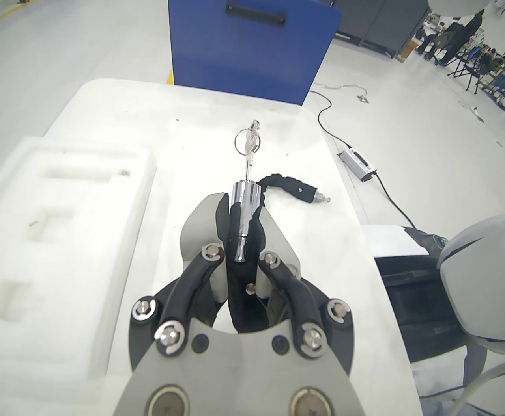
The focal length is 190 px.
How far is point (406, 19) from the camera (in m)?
2.738
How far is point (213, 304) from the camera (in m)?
0.094
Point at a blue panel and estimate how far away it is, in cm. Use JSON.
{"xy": [253, 48], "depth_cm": 46.6}
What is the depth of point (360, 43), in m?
3.093
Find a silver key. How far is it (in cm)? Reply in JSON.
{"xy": [250, 152], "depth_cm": 13.6}
